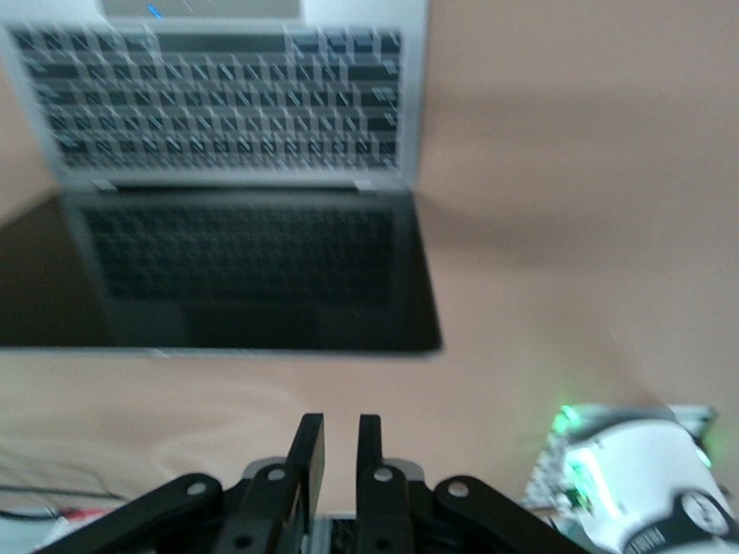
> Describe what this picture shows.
A blurry view past a black two-fingered gripper shows an open laptop on a beige surface, with a white and black device with green lights at the lower right.
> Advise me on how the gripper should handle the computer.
Grip it gently by the solid edge of its base, and avoid pressing on the screen or pulling on the hinge.
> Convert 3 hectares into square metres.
3 hectares is 30,000 square metres.
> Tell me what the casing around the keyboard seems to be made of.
Silver metal or metal-look plastic
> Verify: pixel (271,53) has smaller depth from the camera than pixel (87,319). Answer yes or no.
No
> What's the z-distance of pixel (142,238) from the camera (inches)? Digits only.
12.0
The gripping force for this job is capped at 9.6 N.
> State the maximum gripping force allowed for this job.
The maximum gripping force allowed is 9.6 N.
